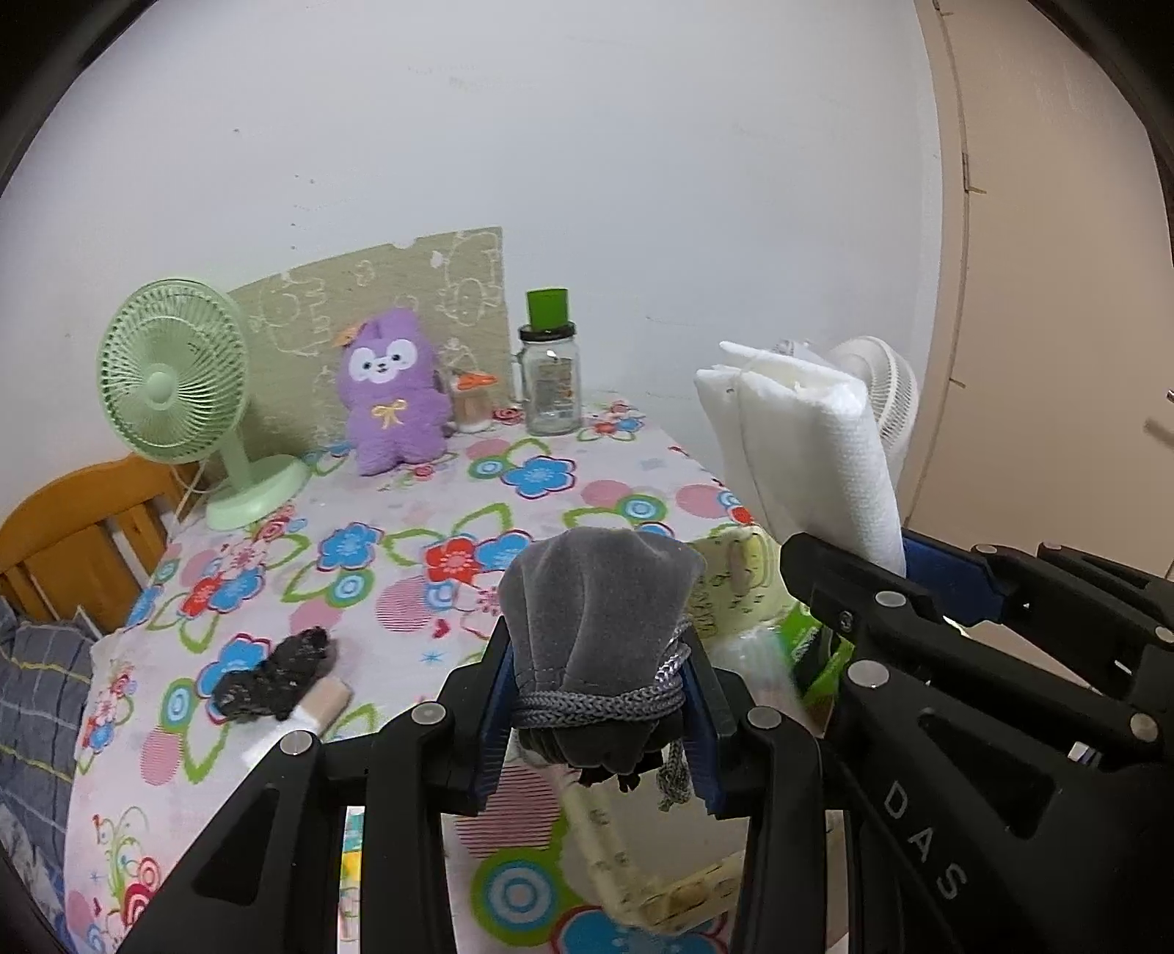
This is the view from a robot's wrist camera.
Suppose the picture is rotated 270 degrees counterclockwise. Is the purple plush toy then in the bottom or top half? top
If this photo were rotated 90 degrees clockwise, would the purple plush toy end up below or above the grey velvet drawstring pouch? above
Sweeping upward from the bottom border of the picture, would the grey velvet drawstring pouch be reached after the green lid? no
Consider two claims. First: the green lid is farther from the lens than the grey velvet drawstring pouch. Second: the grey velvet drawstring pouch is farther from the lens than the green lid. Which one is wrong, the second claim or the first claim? the second claim
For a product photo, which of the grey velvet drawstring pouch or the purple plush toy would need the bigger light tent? the purple plush toy
